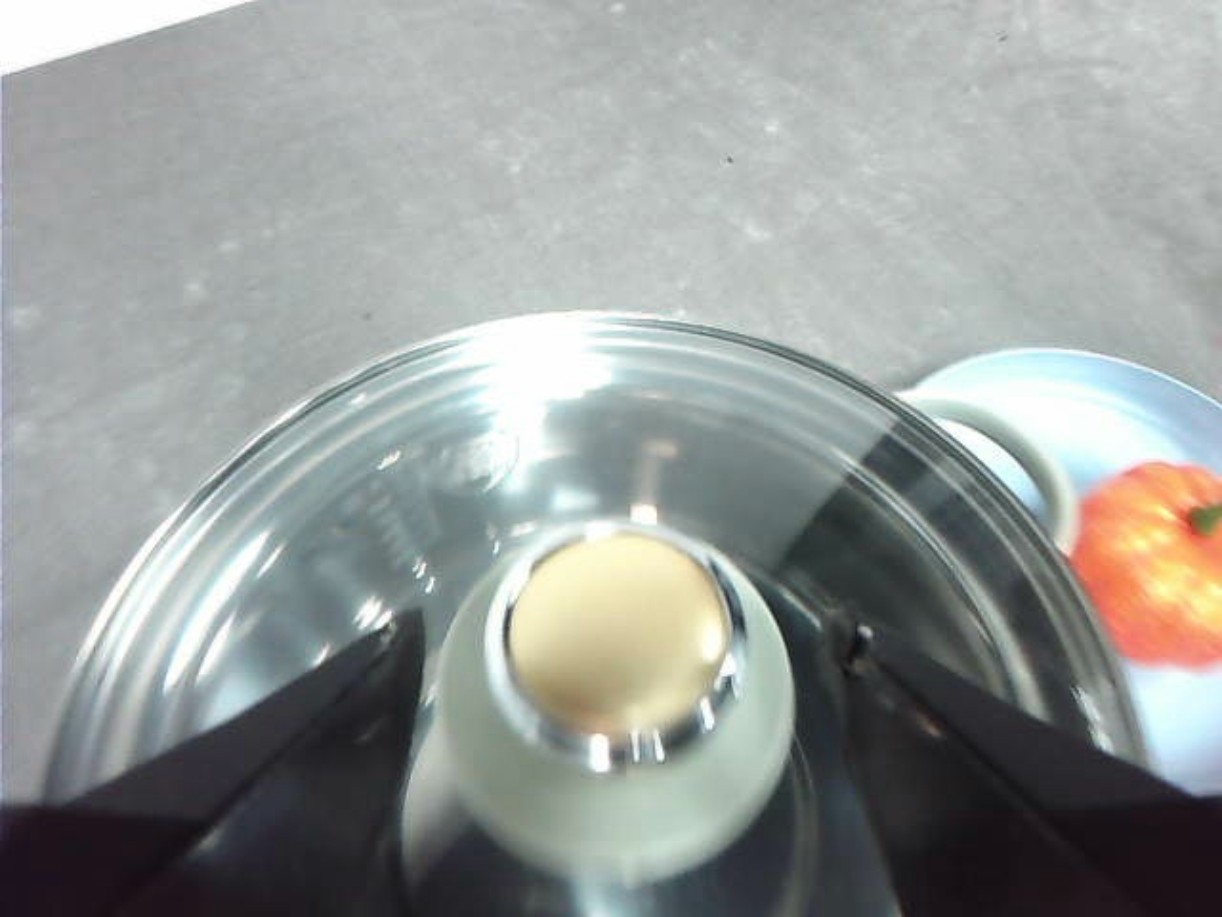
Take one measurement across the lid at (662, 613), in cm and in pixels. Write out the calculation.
Real span ~ 24.1 cm
Edge pixels: (104, 613), (1087, 613)
Span in the image = 1087 - 104 = 983 px
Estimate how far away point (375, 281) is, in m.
0.451
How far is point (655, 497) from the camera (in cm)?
28.1
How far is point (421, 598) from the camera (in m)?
0.281
